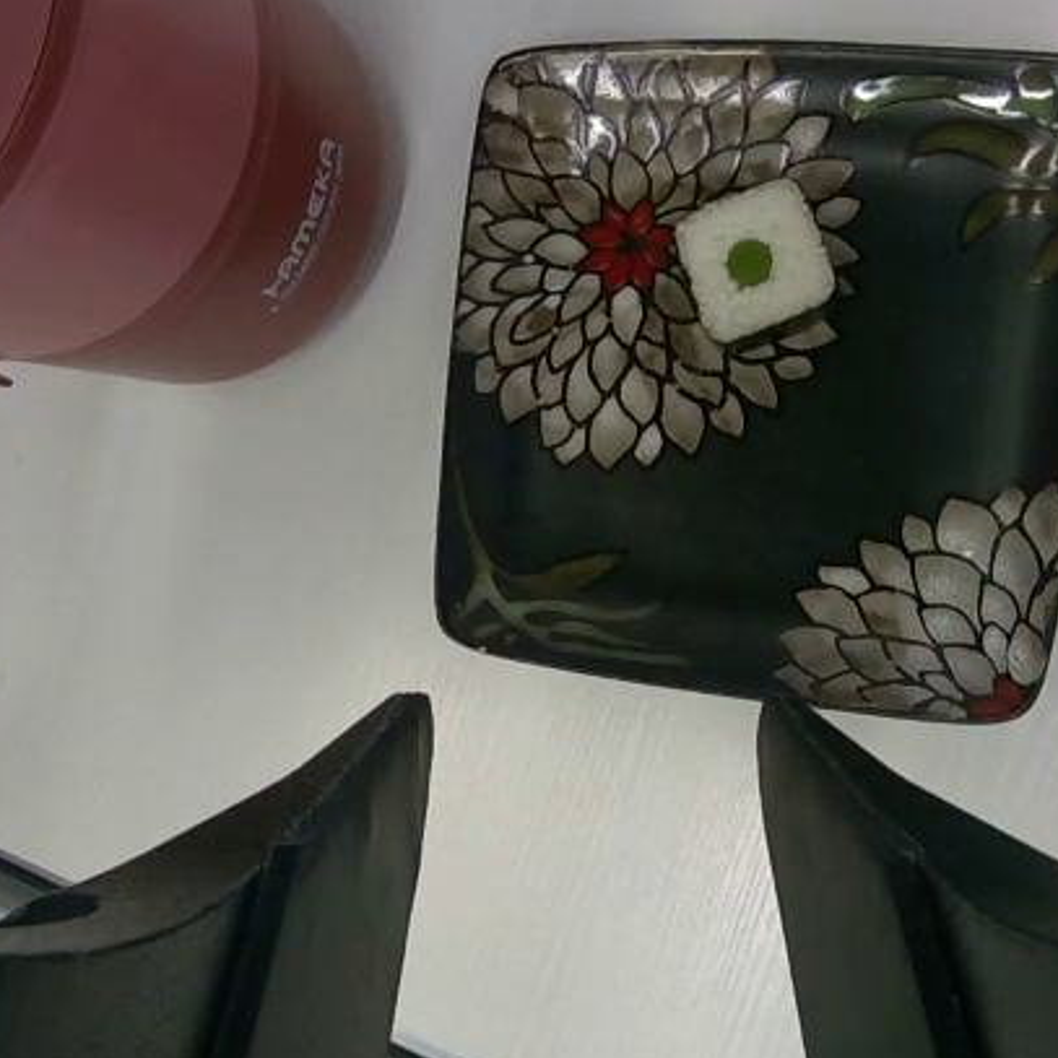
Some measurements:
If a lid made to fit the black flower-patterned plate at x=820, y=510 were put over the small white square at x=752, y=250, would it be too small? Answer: No.
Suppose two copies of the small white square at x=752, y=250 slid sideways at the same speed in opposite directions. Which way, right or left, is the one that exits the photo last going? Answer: Left.
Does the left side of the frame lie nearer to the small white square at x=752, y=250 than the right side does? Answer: No.
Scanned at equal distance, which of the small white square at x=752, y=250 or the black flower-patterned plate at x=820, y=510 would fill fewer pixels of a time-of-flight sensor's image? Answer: The small white square.
